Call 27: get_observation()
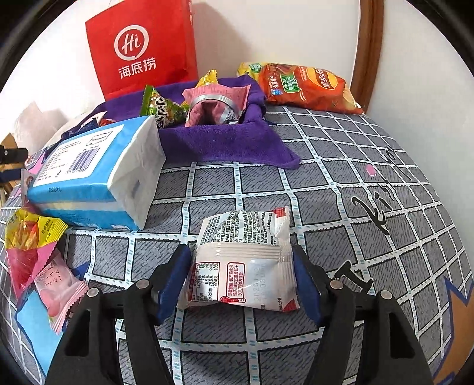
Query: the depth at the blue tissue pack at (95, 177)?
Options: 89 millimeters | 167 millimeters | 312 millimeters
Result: 89 millimeters
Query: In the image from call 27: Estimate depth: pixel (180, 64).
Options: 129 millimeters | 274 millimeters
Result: 274 millimeters
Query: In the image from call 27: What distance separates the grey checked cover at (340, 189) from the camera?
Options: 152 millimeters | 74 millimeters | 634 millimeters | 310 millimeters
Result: 152 millimeters
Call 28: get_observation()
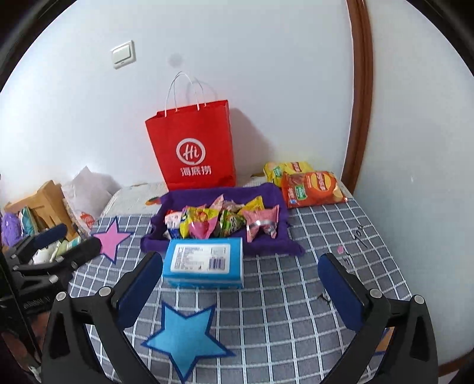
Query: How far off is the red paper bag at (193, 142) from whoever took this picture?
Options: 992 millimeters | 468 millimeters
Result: 468 millimeters
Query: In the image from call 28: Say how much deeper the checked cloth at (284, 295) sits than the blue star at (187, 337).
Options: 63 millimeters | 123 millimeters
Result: 63 millimeters
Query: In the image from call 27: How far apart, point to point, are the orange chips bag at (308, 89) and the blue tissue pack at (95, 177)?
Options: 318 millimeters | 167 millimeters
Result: 318 millimeters
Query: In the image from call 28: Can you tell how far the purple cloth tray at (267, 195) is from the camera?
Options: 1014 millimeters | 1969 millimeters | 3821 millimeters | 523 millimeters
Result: 523 millimeters
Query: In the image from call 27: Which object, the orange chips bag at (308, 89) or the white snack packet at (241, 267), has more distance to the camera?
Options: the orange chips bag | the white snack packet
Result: the orange chips bag
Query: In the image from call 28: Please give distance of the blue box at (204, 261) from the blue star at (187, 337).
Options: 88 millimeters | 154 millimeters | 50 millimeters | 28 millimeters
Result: 154 millimeters
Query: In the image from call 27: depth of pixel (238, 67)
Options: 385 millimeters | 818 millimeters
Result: 385 millimeters
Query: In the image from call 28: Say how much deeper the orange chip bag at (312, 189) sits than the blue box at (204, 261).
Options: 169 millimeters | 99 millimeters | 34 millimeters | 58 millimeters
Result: 169 millimeters
